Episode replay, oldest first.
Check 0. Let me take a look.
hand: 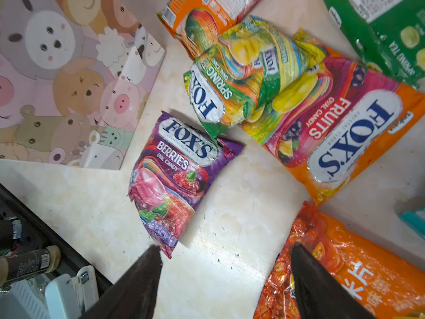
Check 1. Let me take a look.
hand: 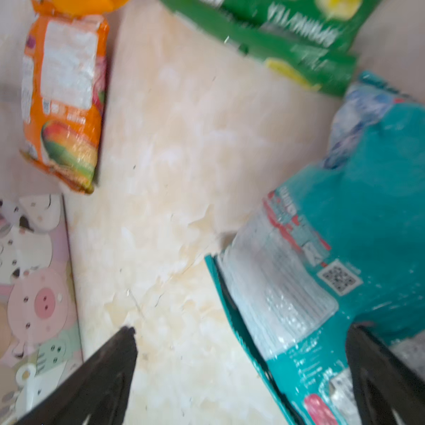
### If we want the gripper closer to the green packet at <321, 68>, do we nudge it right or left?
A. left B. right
B

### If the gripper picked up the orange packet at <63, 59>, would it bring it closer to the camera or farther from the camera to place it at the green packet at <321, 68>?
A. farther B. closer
B

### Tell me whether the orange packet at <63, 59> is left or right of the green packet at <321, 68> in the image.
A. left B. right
A

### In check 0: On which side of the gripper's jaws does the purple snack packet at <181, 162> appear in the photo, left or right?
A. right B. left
B

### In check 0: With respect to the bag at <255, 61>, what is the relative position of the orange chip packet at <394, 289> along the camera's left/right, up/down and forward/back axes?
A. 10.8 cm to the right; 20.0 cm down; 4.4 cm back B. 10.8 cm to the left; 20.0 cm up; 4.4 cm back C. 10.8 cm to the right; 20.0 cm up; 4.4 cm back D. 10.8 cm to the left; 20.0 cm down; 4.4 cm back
A

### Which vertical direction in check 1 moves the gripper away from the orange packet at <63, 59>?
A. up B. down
B

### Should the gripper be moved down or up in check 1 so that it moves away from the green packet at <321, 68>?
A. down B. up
A

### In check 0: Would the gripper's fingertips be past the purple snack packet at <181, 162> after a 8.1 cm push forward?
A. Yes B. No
B

